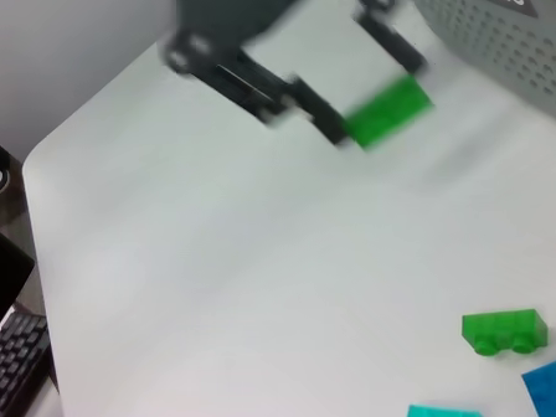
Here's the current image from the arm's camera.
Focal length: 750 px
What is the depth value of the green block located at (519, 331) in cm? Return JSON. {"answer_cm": 30.4}
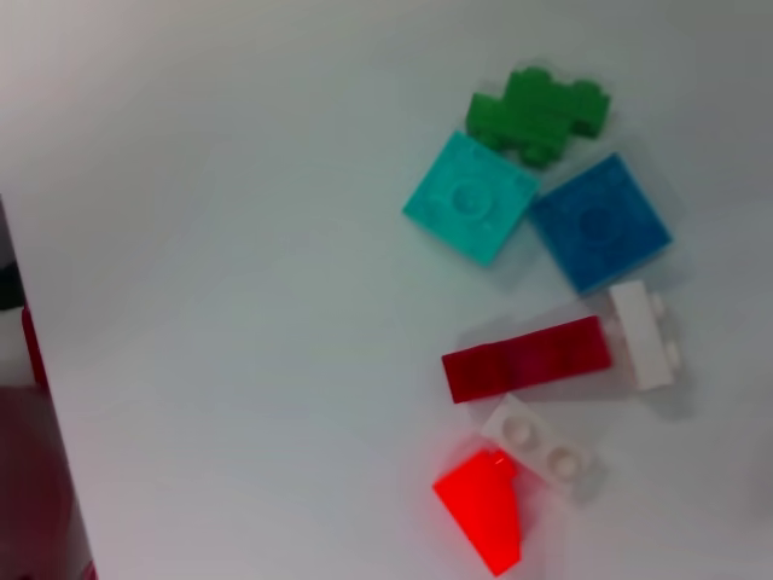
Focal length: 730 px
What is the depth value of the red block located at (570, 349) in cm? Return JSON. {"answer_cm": 21.8}
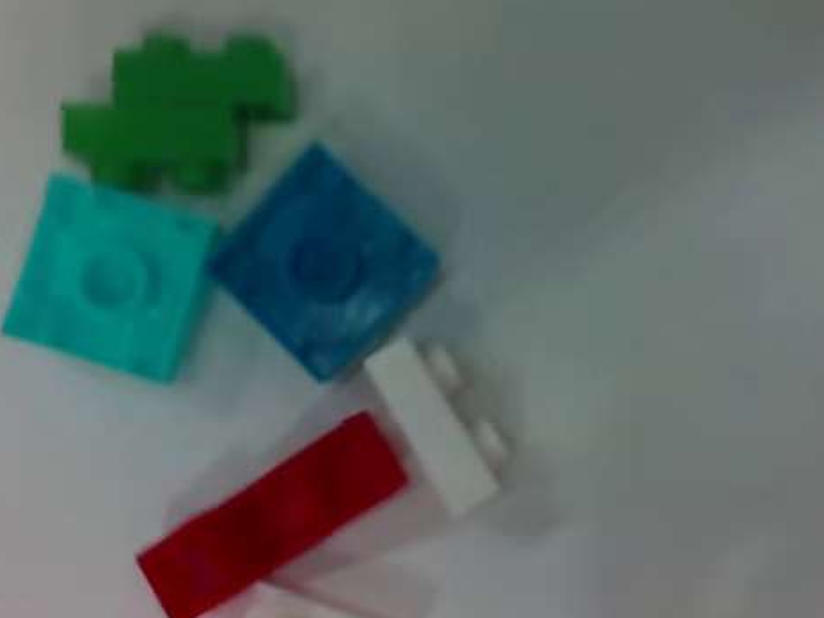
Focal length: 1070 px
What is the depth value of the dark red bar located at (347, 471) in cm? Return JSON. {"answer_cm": 18.9}
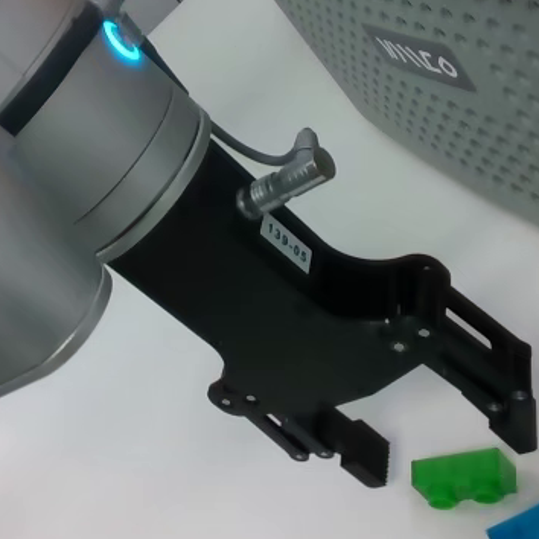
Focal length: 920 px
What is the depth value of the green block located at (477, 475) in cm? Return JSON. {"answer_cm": 30.4}
